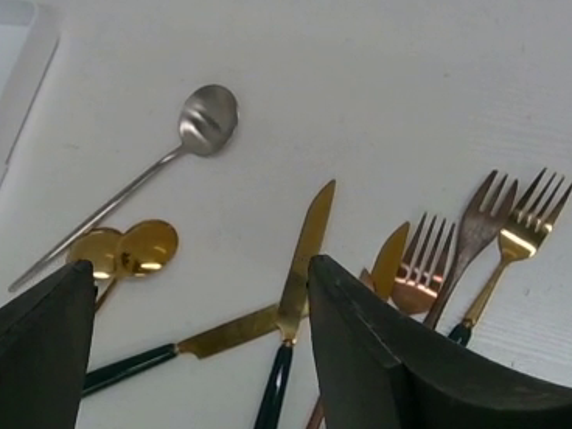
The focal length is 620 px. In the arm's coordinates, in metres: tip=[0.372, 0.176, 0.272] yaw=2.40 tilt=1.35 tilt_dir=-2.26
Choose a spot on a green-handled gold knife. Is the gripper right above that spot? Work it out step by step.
Green-handled gold knife: pixel (255, 325)
Spot straight below the gripper: (309, 407)
Error right in the picture ≈ -0.030 m
Error up in the picture ≈ 0.051 m
Picture right, in the arm's axes = (cos(yaw), sin(yaw)) = (cos(2.40), sin(2.40)) = (-0.737, 0.675)
Picture up, in the arm's axes = (-sin(yaw), cos(yaw)) = (-0.675, -0.737)
Move = error right · picture right + error up · picture up = -0.030 · (-0.737, 0.675) + 0.051 · (-0.675, -0.737) = (-0.012, -0.058) m
Goal = tip + move = (0.372, 0.176) + (-0.012, -0.058) = (0.360, 0.118) m
Length of the move = √((-0.012)² + (-0.058)²) = 0.059 m
Lined up (within 0.02 m)? 0.059 ≥ 0.02, so no
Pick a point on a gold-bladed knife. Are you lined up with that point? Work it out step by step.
Gold-bladed knife: pixel (292, 302)
Spot straight below the gripper: (309, 407)
Error right in the picture ≈ -0.005 m
Error up in the picture ≈ 0.063 m
Picture right, in the arm's axes = (cos(yaw), sin(yaw)) = (cos(2.40), sin(2.40)) = (-0.737, 0.675)
Picture up, in the arm's axes = (-sin(yaw), cos(yaw)) = (-0.675, -0.737)
Move = error right · picture right + error up · picture up = -0.005 · (-0.737, 0.675) + 0.063 · (-0.675, -0.737) = (-0.039, -0.050) m
Goal = tip + move = (0.372, 0.176) + (-0.039, -0.050) = (0.333, 0.126) m
Length of the move = √((-0.039)² + (-0.050)²) = 0.063 m
Lined up (within 0.02 m)? 0.063 ≥ 0.02, so no
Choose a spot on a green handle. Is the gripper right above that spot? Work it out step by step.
Green handle: pixel (266, 426)
Spot straight below the gripper: (309, 407)
Error right in the picture ≈ -0.026 m
Error up in the picture ≈ -0.010 m
Picture right, in the arm's axes = (cos(yaw), sin(yaw)) = (cos(2.40), sin(2.40)) = (-0.737, 0.675)
Picture up, in the arm's axes = (-sin(yaw), cos(yaw)) = (-0.675, -0.737)
Move = error right · picture right + error up · picture up = -0.026 · (-0.737, 0.675) + (-0.010) · (-0.675, -0.737) = (0.026, -0.010) m
Goal = tip + move = (0.372, 0.176) + (0.026, -0.010) = (0.398, 0.166) m
Length of the move = √(0.026² + (-0.010)²) = 0.028 m
Lined up (within 0.02 m)? 0.028 ≥ 0.02, so no
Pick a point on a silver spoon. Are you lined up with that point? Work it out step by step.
Silver spoon: pixel (210, 115)
Spot straight below the gripper: (309, 407)
Error right in the picture ≈ -0.052 m
Error up in the picture ≈ 0.193 m
Picture right, in the arm's axes = (cos(yaw), sin(yaw)) = (cos(2.40), sin(2.40)) = (-0.737, 0.675)
Picture up, in the arm's axes = (-sin(yaw), cos(yaw)) = (-0.675, -0.737)
Move = error right · picture right + error up · picture up = -0.052 · (-0.737, 0.675) + 0.193 · (-0.675, -0.737) = (-0.092, -0.177) m
Goal = tip + move = (0.372, 0.176) + (-0.092, -0.177) = (0.280, -0.001) m
Length of the move = √((-0.092)² + (-0.177)²) = 0.199 m
Lined up (within 0.02 m)? 0.199 ≥ 0.02, so no
